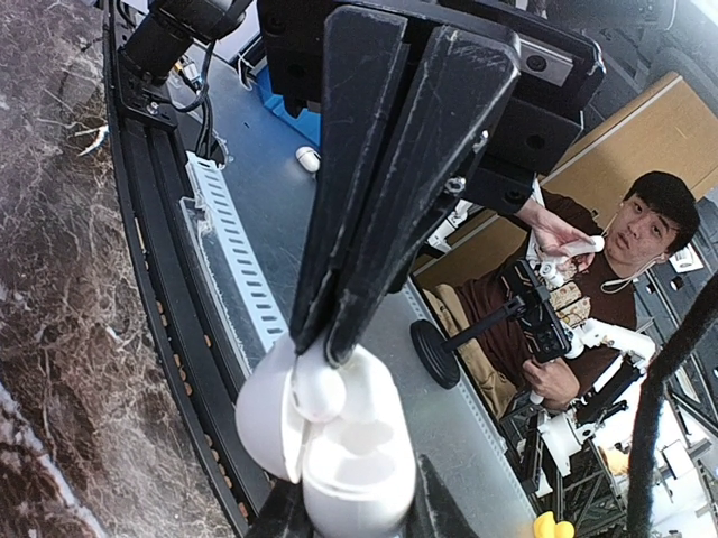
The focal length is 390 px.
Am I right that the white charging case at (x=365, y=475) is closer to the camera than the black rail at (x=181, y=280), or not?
yes
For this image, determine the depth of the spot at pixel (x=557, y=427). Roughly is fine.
It's 75 centimeters away.
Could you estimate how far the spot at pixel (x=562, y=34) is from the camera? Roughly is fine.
The spot at pixel (x=562, y=34) sits about 8 centimeters away.
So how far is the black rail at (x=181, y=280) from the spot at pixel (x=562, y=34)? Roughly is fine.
Estimated: 25 centimeters.
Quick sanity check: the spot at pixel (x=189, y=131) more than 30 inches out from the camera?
no
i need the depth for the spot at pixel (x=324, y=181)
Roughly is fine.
Looks like 7 centimeters.
